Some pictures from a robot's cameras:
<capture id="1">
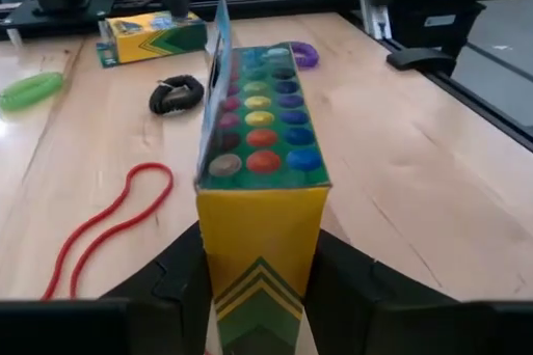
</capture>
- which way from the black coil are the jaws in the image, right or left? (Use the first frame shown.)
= right
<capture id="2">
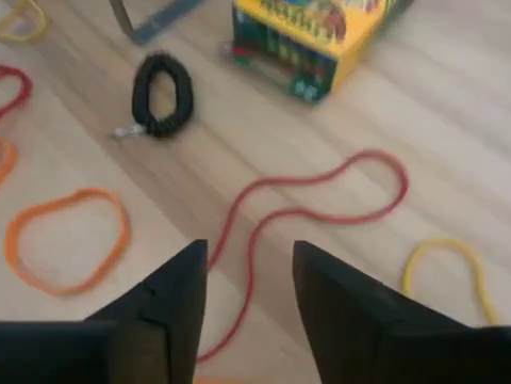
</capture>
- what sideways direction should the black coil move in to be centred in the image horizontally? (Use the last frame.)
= right
